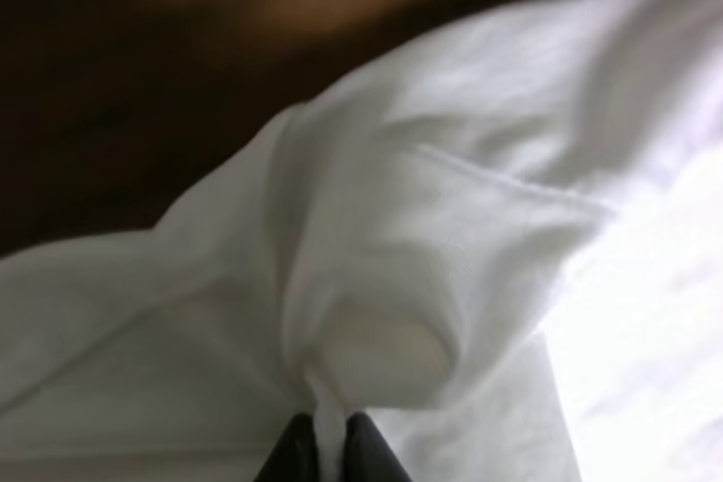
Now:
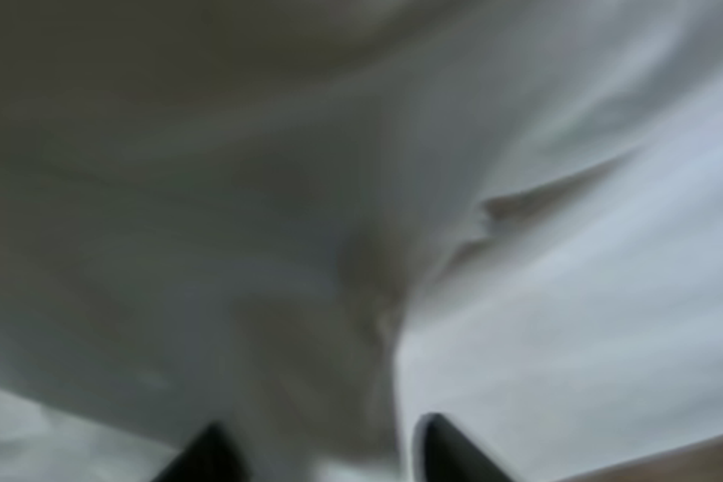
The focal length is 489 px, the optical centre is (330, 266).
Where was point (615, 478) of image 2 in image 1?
out of view
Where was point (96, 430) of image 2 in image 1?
out of view
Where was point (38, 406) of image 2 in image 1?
out of view
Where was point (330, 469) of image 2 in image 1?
out of view
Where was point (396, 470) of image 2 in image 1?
out of view
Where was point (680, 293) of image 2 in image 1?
out of view
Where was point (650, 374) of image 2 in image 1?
out of view
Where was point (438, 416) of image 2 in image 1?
on the gripper
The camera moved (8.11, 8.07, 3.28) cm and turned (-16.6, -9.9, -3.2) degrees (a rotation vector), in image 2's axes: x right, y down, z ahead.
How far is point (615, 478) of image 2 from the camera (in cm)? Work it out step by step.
Match in image 1: out of view, so can't triangulate
Estimated depth ≈ 15.0 cm
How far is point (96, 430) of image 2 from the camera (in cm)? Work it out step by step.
Match in image 1: out of view, so can't triangulate
Estimated depth ≈ 14.2 cm
